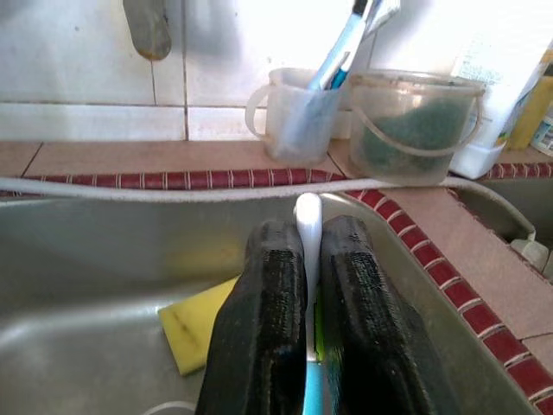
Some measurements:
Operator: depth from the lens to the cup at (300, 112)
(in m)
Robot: 0.317 m
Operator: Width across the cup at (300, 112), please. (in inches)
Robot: 3.4 in
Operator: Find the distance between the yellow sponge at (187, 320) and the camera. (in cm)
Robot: 33.9 cm
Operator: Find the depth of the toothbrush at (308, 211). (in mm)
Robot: 93 mm
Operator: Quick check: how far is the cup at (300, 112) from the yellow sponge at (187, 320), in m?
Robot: 0.226 m
